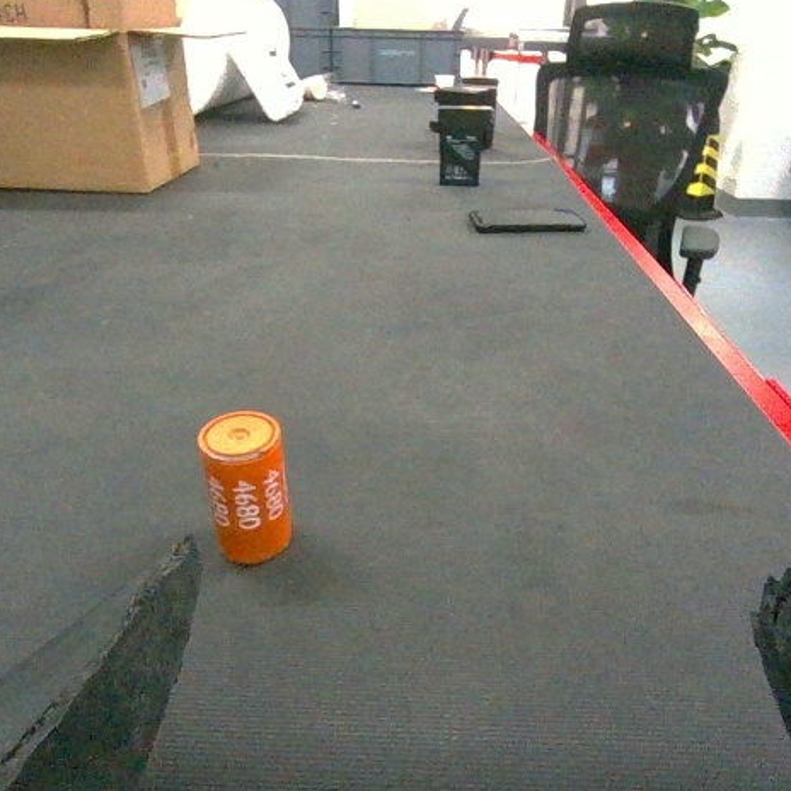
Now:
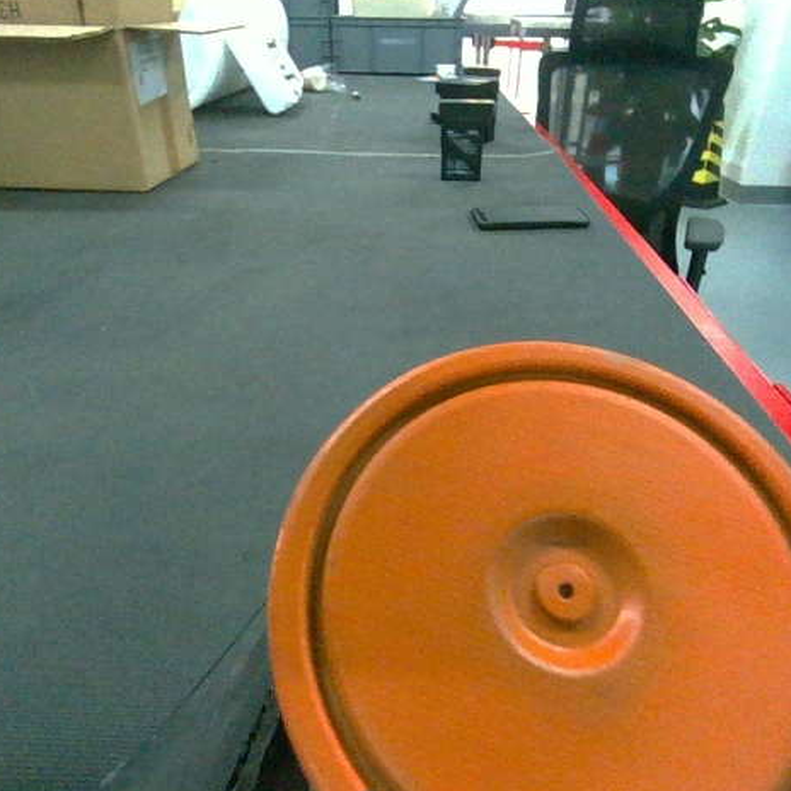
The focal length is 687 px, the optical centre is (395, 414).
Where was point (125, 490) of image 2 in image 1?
[125, 474]
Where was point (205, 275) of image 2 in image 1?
[205, 272]
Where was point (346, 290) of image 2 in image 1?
[345, 288]
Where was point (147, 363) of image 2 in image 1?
[148, 355]
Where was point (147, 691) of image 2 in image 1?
hidden
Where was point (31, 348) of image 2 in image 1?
[33, 340]
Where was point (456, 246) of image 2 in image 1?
[453, 247]
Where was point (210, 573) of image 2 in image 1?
[209, 553]
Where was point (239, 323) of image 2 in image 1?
[239, 318]
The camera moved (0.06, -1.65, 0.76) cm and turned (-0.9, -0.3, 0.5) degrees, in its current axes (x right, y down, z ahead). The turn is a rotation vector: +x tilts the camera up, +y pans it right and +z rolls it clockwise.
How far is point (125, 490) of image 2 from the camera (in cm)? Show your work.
In image 1: (125, 474)
Lens distortion: small
Without the rotation = (125, 474) rotated by (0.9, 0.3, -0.5) degrees = (130, 465)
Parallax in y = 465 - 490 = -25 px
Pixels from centre = 465 - 414 = 51 px
Depth = (focal length × move down - pixels from centre × move ahead) / parallax = (687 × (-1.65) - 51 × 0.76) / (-25) = (-1133.55 - 38.76) / (-25) = -1172.31 / (-25) = 46.9 cm
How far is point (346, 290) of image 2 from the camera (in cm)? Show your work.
In image 1: (345, 288)
Lens distortion: small
Without the rotation = (345, 288) rotated by (0.9, 0.3, -0.5) degrees = (347, 277)
Parallax in y = 277 - 290 = -13 px
Pixels from centre = 277 - 414 = -137 px
Depth = (focal length × move down - pixels from centre × move ahead) / parallax = (687 × (-1.65) - (-137) × 0.76) / (-13) = (-1133.55 - (-104.12)) / (-13) = -1029.43 / (-13) = 79.2 cm
